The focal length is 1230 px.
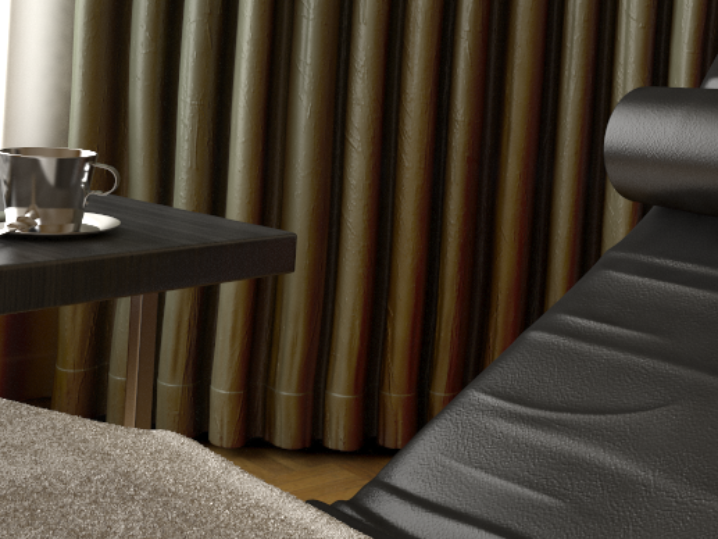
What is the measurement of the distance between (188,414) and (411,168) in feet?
1.89

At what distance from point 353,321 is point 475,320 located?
26 centimetres

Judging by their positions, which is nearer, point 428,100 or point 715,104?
point 715,104

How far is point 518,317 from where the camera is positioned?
2.23 metres

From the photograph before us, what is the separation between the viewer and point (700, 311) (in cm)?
119

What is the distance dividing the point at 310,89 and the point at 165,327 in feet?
1.59

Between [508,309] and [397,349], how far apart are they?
21cm

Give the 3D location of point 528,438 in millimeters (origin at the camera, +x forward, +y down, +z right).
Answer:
(1134, 151, 154)

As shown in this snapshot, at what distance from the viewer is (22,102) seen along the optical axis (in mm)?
2204

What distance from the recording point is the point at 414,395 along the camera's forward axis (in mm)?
2227

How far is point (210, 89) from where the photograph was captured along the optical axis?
213 cm

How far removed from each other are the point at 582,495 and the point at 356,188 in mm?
1148

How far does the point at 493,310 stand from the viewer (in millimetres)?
2236

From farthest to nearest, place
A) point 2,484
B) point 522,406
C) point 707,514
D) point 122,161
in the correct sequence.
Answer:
point 122,161 → point 522,406 → point 707,514 → point 2,484

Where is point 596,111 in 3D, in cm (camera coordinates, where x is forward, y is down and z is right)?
(220, -28, 43)

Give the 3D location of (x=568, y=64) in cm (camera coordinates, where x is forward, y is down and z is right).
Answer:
(214, -36, 37)

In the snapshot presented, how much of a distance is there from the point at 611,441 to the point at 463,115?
1.12 meters

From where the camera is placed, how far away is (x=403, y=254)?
2.17 m

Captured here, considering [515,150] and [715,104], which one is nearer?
[715,104]

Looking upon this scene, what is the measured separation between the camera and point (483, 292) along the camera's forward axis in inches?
89.6

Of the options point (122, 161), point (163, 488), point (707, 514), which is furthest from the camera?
point (122, 161)

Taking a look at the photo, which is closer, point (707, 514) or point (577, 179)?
point (707, 514)

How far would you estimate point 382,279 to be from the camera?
7.35 ft
